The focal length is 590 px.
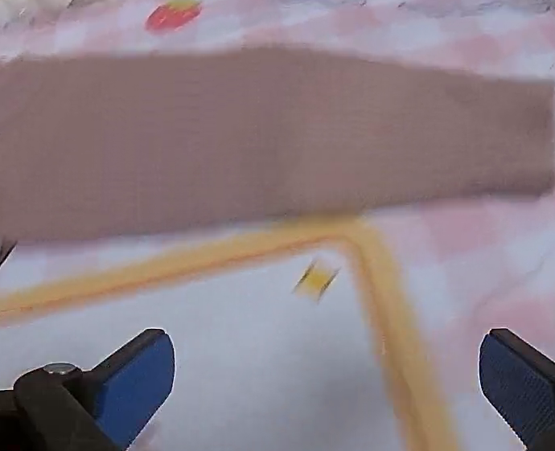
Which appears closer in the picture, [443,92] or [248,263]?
[248,263]

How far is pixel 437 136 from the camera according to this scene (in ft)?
0.791

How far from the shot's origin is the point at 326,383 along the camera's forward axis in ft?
0.628

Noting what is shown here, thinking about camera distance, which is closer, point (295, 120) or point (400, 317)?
point (400, 317)

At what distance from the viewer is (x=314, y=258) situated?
225 millimetres

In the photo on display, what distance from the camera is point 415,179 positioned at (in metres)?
0.230

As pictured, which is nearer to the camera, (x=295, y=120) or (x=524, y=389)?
(x=524, y=389)

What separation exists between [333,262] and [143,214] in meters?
0.085

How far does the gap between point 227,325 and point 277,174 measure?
6.9 cm

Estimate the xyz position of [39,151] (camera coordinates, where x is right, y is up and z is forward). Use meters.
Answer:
(-0.122, 0.037, 0.289)

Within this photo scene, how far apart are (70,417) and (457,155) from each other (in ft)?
0.629

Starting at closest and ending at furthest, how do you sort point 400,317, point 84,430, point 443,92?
point 84,430 → point 400,317 → point 443,92

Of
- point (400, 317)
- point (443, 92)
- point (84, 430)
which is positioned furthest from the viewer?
point (443, 92)

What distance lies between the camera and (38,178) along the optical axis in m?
0.276

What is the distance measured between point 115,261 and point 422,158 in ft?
0.434

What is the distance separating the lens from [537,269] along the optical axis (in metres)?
0.201

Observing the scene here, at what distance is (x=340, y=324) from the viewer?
204mm

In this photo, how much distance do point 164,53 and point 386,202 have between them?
0.544ft

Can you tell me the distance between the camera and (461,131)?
240 millimetres

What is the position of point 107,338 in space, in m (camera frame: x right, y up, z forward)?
(-0.065, -0.043, 0.219)

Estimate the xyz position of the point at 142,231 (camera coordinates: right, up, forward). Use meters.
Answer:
(-0.056, -0.003, 0.247)

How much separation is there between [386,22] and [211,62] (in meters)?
0.100

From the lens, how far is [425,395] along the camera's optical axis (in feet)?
0.594
